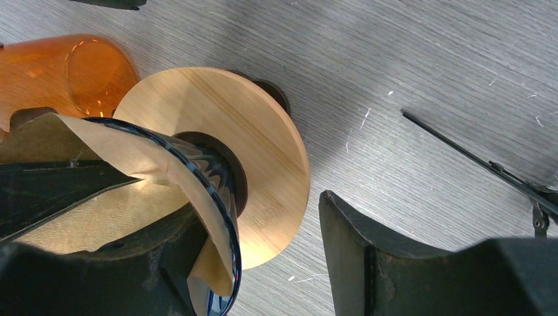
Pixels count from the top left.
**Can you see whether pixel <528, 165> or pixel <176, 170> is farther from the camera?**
Pixel <528, 165>.

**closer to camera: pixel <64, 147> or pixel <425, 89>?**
Pixel <64, 147>.

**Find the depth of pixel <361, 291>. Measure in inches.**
3.1 inches.

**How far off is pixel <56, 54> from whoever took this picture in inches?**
8.7 inches.

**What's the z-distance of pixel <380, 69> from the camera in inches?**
7.9 inches.

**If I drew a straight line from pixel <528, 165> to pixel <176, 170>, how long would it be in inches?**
9.2 inches.

